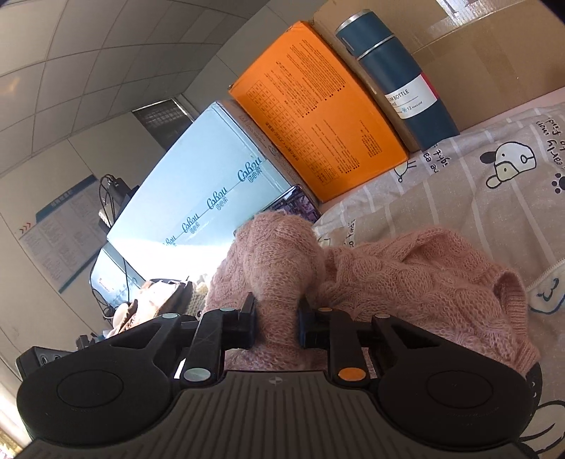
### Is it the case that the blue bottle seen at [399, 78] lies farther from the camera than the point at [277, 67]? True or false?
false

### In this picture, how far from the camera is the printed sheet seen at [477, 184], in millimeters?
180 mm

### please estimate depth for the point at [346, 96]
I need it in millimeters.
351 mm

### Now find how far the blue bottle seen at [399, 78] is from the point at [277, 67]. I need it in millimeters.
206 mm

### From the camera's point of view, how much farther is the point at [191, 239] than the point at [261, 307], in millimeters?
427 mm

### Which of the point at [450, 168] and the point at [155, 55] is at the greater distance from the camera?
the point at [155, 55]

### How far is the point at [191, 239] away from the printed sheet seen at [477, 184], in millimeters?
503 mm

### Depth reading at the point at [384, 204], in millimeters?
315 mm

